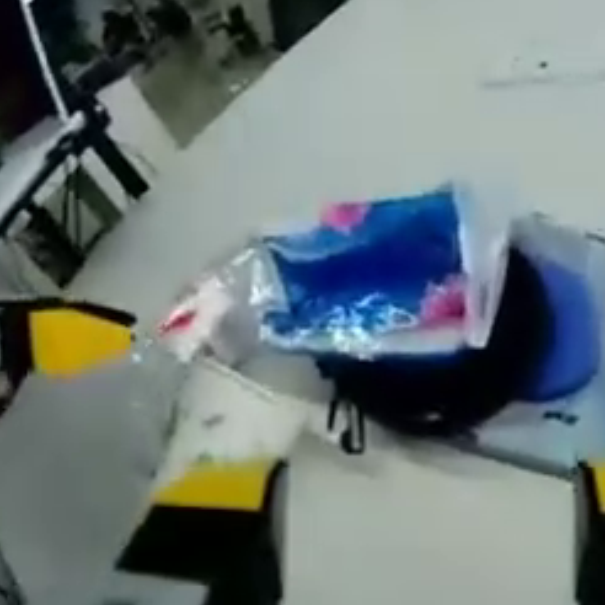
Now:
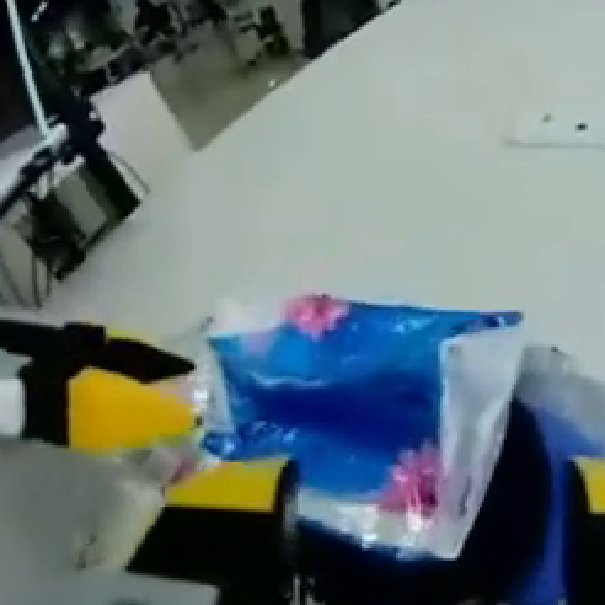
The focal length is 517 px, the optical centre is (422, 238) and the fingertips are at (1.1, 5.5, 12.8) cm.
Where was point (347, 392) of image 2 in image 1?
[386, 242]
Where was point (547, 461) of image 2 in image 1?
[542, 286]
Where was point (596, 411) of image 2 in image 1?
[573, 251]
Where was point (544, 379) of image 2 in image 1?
[531, 237]
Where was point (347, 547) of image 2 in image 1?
[388, 365]
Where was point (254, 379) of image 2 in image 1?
[305, 258]
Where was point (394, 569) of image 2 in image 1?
[431, 369]
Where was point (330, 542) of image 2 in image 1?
[373, 367]
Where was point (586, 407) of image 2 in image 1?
[565, 249]
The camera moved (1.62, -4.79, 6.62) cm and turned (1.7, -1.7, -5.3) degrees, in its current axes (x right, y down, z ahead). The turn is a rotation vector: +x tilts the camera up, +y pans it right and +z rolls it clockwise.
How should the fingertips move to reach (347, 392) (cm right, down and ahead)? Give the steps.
In image 1: (386, 242)
Lens distortion: small
Corrected for the turn = (386, 242) rotated by (-1.7, 1.7, 5.3) degrees = (400, 255)
Shift in y = 255 - 392 = -137 px
Pixels from centre = 255 - 238 = 17 px
Depth = (focal length * move down - pixels from centre * move ahead) / shift = (517 * (-4.79) - 17 * 6.62) / (-137) = (-2476.43 - 112.54) / (-137) = -2588.97 / (-137) = 18.9 cm
Right of the camera: about -2.8 cm
Down from the camera: about 5.8 cm
Offset = (right, down, depth) - fingertips = (-2.8, 5.8, 18.9) - (1.1, 5.5, 12.8) = (-3.9, 0.3, 6.1) cm
If I closed now, would that point be between the fingertips? no
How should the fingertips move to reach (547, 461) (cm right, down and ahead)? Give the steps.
In image 1: (542, 286)
Lens distortion: too large to triangulate
Estimated depth: about 17.6 cm
Right of the camera: about 4.6 cm
Down from the camera: about 8.3 cm
Offset = (right, down, depth) - fingertips = (4.6, 8.3, 17.6) - (1.1, 5.5, 12.8) = (3.5, 2.8, 4.8) cm
If I closed now, would that point be between the fingertips? no
